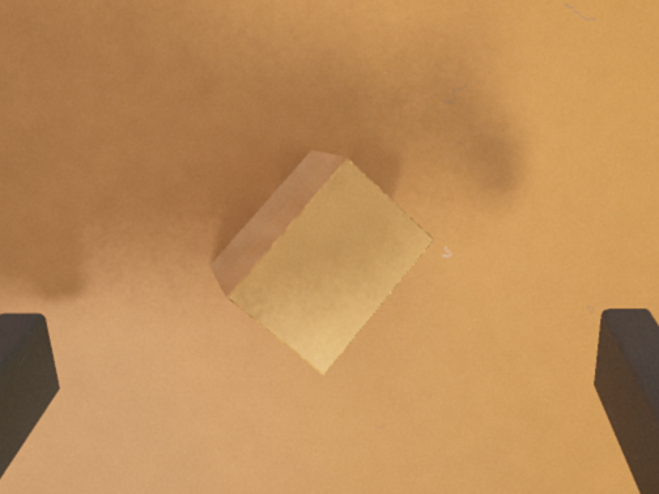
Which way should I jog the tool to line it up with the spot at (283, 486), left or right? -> Left
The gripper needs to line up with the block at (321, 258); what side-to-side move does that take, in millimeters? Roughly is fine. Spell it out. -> Two millimetres to the left
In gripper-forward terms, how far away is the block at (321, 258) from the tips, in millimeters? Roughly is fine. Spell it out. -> Twenty millimetres
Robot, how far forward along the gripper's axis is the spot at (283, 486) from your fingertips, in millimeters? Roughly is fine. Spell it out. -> Thirty millimetres
